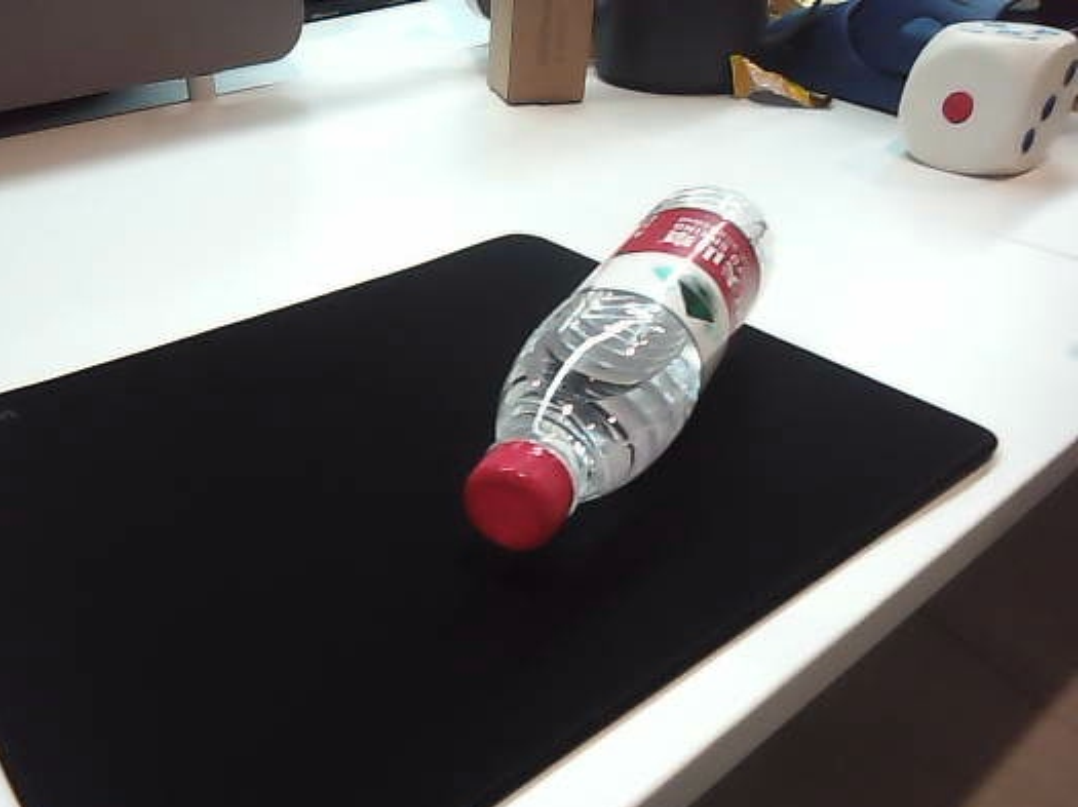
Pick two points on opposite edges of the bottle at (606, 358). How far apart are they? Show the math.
True span: about 6.1 cm
Edge pixels: (556, 309), (678, 428)
Span in pixels = sqrt((678 - 556)^2 + (428 - 309)^2) = 170 px
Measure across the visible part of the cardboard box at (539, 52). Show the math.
True span: about 8.2 cm
Edge pixels: (489, 52), (590, 52)
Span in pixels = 590 - 489 = 101 px
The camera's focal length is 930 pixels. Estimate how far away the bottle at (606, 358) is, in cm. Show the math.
Distance from the camera = focal length * true span / span in pixels = 930 * 6.1 / 170 = 33.4 cm
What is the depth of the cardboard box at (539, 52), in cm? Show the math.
Distance from the camera = focal length * true span / span in pixels = 930 * 8.2 / 101 = 75.5 cm
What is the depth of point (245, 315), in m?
0.465
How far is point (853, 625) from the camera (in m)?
0.288
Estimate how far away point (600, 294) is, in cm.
33.3
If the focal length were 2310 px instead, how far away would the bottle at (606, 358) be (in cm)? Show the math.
Distance from the camera = focal length * true span / span in pixels = 2310 * 6.1 / 170 = 82.9 cm
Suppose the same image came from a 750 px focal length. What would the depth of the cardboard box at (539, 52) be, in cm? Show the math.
Distance from the camera = focal length * true span / span in pixels = 750 * 8.2 / 101 = 60.9 cm
